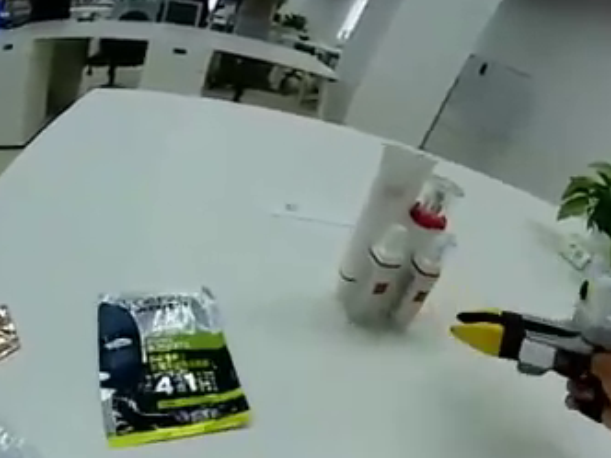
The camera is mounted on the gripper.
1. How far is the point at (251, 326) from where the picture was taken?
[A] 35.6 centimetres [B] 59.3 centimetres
[A]
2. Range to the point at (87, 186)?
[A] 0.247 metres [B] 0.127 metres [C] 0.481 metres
[C]
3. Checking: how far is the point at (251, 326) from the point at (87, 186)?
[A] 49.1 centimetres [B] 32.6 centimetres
[B]
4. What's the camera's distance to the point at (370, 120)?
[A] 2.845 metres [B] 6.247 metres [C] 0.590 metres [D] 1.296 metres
[A]
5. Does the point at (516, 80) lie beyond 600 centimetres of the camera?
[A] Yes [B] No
[B]
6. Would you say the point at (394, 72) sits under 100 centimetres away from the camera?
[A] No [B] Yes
[A]
